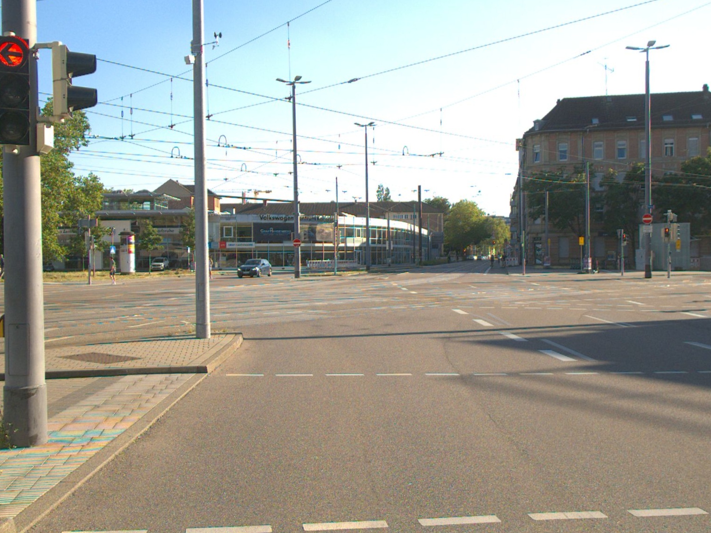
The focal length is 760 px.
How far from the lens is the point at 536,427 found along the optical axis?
718cm

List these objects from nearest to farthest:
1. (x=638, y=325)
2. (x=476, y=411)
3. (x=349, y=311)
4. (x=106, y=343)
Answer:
(x=476, y=411) < (x=106, y=343) < (x=638, y=325) < (x=349, y=311)

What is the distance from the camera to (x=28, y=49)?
5.83 m

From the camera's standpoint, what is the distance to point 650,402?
8601mm

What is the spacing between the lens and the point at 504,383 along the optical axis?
985 centimetres

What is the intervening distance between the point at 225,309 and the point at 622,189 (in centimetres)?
6605

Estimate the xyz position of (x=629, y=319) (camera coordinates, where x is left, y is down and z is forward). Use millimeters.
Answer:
(-7108, 1311, 19775)

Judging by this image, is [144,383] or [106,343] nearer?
[144,383]

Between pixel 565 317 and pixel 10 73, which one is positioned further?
pixel 565 317

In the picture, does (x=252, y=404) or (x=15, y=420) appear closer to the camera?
(x=15, y=420)

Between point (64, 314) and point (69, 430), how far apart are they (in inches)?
616

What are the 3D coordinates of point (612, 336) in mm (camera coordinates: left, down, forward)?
(-5360, 1403, 15932)

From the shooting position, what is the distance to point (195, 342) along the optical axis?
42.1 feet

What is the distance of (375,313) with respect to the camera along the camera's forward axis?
20.7m

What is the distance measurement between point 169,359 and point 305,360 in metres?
2.21

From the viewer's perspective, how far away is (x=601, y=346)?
14230 millimetres

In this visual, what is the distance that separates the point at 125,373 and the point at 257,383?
1.90 meters

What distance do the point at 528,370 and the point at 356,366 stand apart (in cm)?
252

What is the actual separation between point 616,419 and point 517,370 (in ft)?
11.6

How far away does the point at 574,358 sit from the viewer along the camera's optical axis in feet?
41.5

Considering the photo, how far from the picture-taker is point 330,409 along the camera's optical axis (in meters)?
7.94

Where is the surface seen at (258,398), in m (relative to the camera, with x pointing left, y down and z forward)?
(1.09, 1.42, 8.50)

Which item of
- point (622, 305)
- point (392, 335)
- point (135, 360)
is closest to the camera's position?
point (135, 360)
